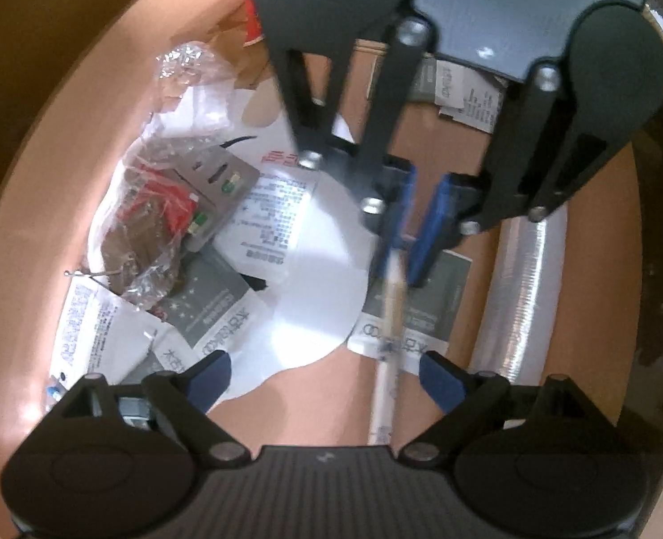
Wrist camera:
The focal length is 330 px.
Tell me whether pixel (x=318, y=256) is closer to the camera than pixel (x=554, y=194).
no
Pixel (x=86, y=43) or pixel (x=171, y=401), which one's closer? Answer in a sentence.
Pixel (x=171, y=401) sits closer.
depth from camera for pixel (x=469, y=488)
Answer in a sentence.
Pixel (x=469, y=488) sits about 46 mm away.
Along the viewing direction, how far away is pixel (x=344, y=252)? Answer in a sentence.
The camera is 160 mm from pixel (x=344, y=252).
